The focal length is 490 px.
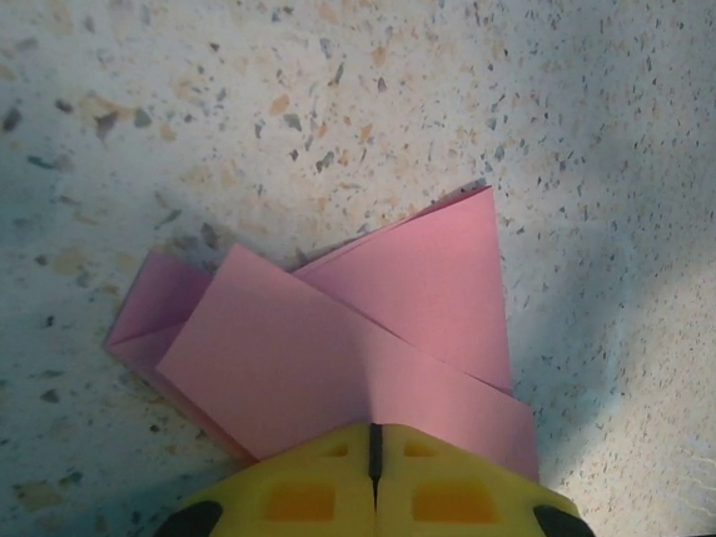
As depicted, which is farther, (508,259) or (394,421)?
(508,259)

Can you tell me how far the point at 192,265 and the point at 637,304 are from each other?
0.173 metres

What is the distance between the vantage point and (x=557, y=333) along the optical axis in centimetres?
14.1

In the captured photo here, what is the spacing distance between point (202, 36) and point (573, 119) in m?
0.101

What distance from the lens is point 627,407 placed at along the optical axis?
193mm

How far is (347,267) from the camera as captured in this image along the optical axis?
84 millimetres

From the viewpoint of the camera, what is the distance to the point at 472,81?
9.8 centimetres

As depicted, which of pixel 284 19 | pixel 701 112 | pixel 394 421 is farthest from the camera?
pixel 701 112

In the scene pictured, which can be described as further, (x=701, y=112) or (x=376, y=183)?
(x=701, y=112)

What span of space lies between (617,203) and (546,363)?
5.8 cm

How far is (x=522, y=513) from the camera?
6.1cm

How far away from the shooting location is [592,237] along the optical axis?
0.479ft

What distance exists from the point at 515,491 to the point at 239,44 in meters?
0.072

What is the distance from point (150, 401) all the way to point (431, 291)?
0.056 meters

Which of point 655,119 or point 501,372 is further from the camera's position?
point 655,119

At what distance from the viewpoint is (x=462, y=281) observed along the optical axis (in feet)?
0.345

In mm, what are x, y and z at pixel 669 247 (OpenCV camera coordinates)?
(126, -9, 193)

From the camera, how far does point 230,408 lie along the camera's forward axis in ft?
0.240

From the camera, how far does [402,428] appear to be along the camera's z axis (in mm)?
86

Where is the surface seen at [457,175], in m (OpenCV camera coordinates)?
(0.021, -0.019, 0.100)

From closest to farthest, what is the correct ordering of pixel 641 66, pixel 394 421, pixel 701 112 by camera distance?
pixel 394 421 < pixel 641 66 < pixel 701 112

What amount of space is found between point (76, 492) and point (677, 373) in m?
0.259

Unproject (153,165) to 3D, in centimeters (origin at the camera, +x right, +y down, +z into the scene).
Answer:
(-2.6, -1.3, 6.2)
